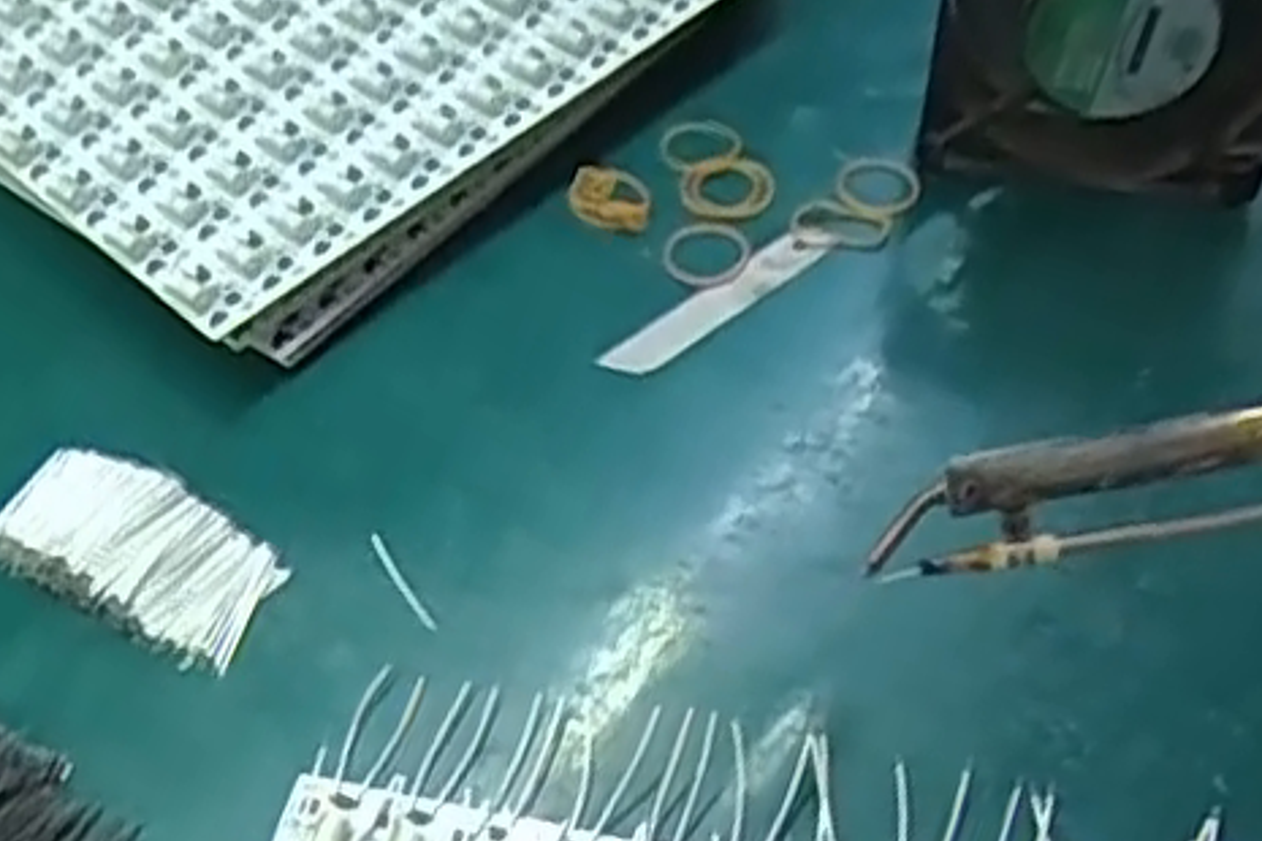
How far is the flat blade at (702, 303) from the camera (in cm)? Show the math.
Edge pixels: (614, 373), (820, 234)
Real size ~ 8.8 cm
Size in pixels = sqrt((820 - 614)**2 + (373 - 234)**2) = 249 px
Focal length ~ 1560 px
Distance = focal length * real size / size in pixels = 1560 * 8.8 / 249 = 55.1 cm
